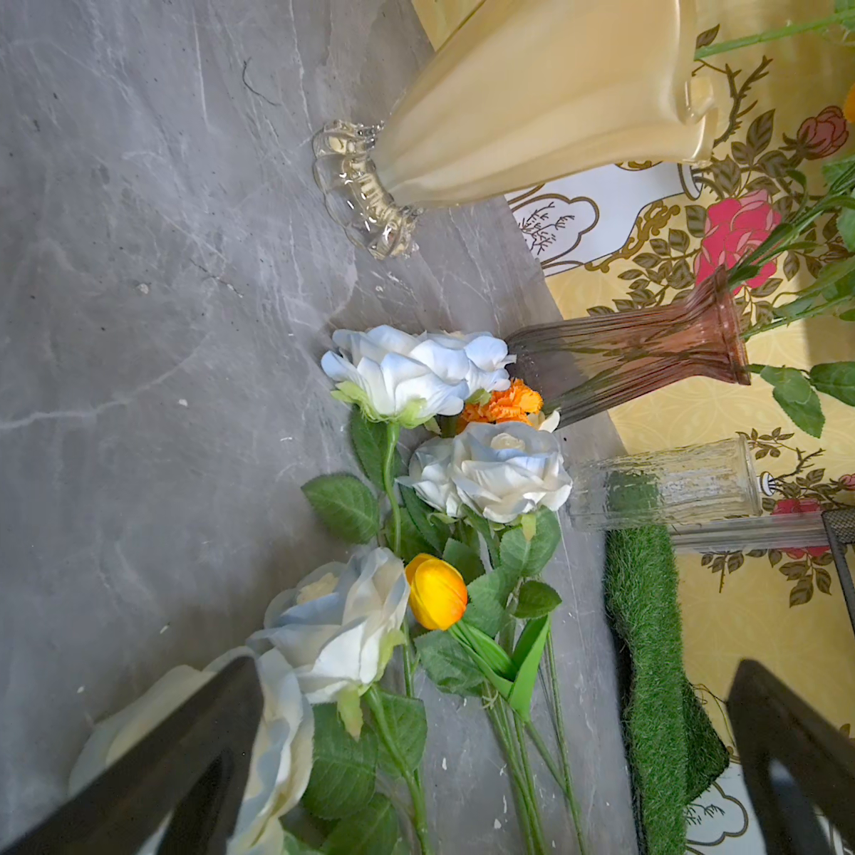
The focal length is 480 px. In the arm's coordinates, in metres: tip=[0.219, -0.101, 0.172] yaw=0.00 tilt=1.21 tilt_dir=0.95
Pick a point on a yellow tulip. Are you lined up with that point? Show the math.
Yellow tulip: pixel (438, 598)
Spot straight below the gripper: (112, 657)
Offset right in the picture ≈ 0.140 m
Offset up in the picture ≈ 0.025 m
Picture right, in the arm's axes = (cos(yaw), sin(yaw)) = (cos(0.00), sin(0.00)) = (1.000, 0.000)
Picture up, in the arm's axes = (-sin(yaw), cos(yaw)) = (0.000, 1.000)
Move = offset right × picture right + offset up × picture up = 0.140 × (1.000, 0.000) + 0.025 × (0.000, 1.000) = (0.140, 0.025) m
New position = tip + move = (0.219, -0.101) + (0.140, 0.025) = (0.359, -0.076) m
Length of the move = √(0.140² + 0.025²) = 0.142 m
Lined up (within 0.02 m)? 0.142 ≥ 0.02, so no
